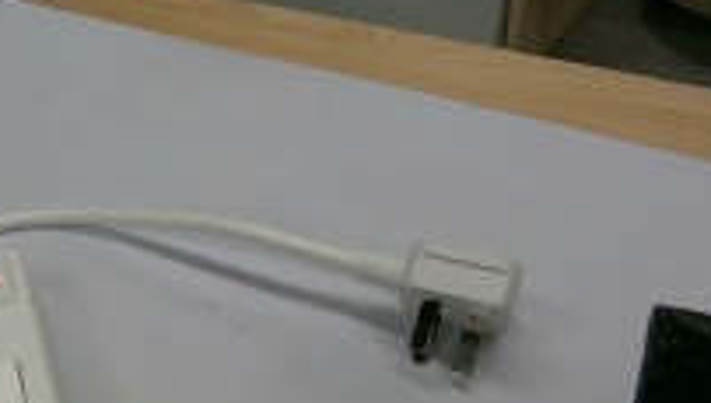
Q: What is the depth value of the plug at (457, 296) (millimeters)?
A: About 244 mm
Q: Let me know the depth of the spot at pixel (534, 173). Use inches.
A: About 13.6 in
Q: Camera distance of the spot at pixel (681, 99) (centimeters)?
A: About 42.7 cm
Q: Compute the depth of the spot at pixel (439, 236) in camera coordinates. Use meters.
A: About 0.312 m
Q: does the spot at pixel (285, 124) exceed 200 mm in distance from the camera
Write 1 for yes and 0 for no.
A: 1
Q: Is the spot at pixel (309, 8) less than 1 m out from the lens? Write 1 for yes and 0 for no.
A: 0
